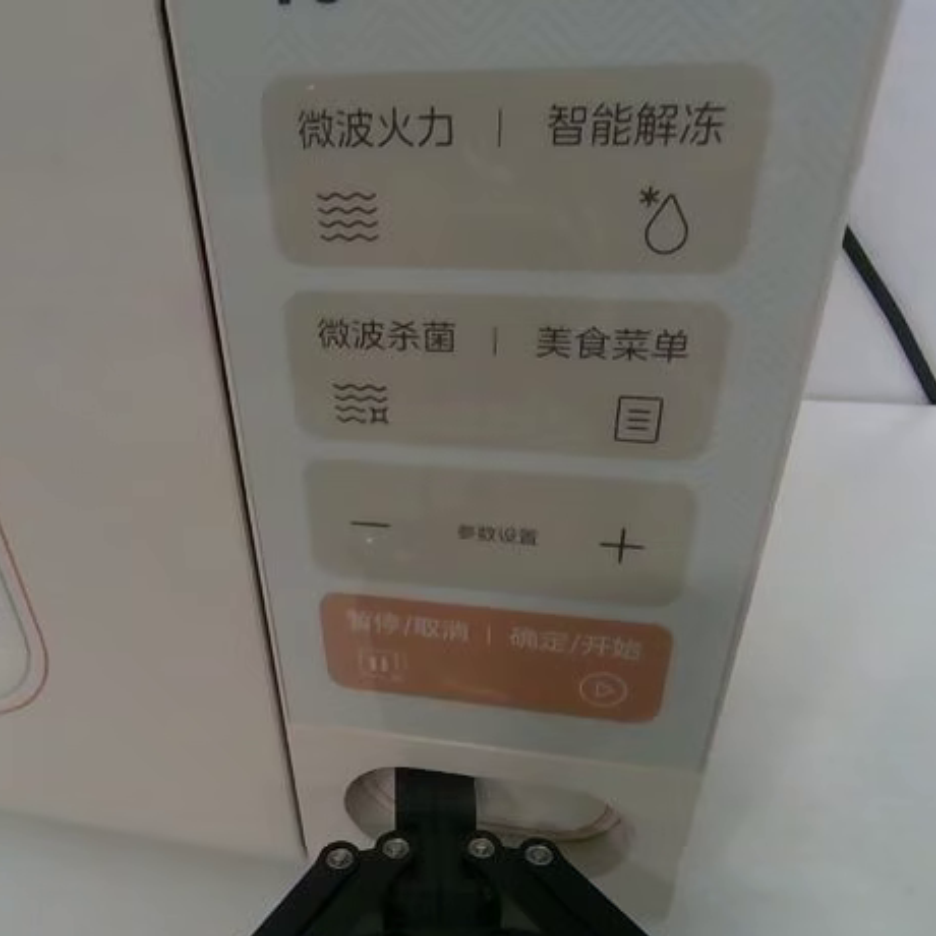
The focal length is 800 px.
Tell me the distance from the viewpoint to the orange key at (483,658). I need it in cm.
roughly 13.9 centimeters
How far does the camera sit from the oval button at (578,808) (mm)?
roughly 158 millimeters
